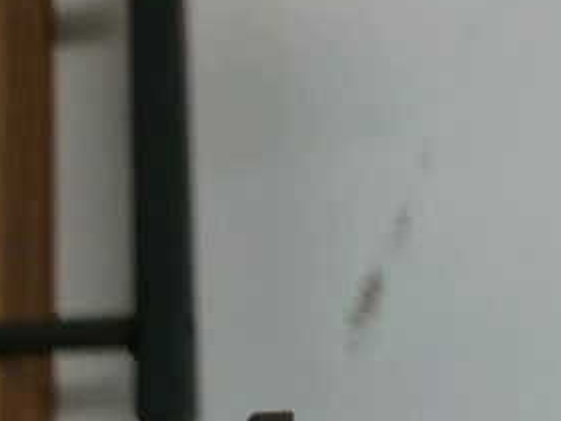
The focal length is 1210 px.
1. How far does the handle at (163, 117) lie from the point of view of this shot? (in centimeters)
Approximately 32.4 centimeters
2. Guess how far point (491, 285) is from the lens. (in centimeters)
Approximately 36.5 centimeters
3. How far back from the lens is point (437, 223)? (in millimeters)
Approximately 375 millimeters
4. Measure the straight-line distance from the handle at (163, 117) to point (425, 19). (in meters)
Approximately 0.116 meters
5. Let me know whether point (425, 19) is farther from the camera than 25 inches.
No
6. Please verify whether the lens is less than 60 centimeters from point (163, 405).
Yes
